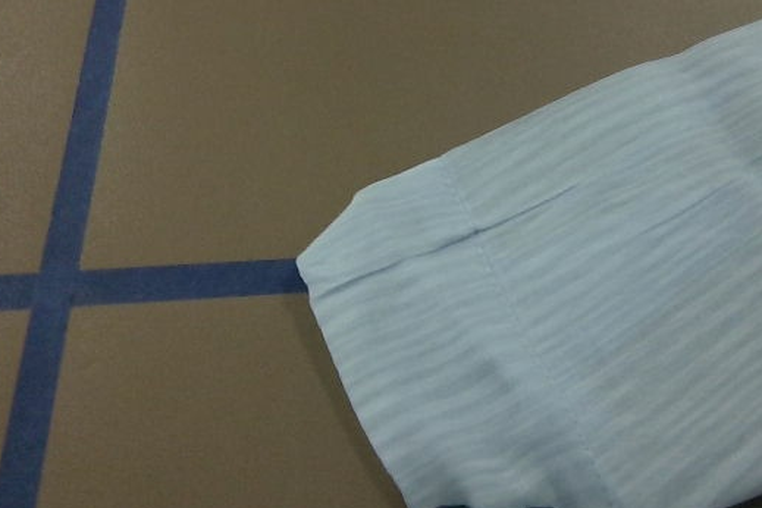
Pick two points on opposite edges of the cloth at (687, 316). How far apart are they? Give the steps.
Actual size: about 12.1 cm
Edges: (593, 85), (759, 493)
Size in pixels = sqrt((759 - 593)^2 + (493 - 85)^2) = 440 px
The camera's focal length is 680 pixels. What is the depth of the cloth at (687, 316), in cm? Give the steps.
Depth = focal length * actual size / size in pixels = 680 * 12.1 / 440 = 18.7 cm
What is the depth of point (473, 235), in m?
0.190
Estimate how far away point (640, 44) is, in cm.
22.7
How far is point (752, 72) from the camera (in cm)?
22.2
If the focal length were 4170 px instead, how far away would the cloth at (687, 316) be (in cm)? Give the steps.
Depth = focal length * actual size / size in pixels = 4170 * 12.1 / 440 = 114.7 cm
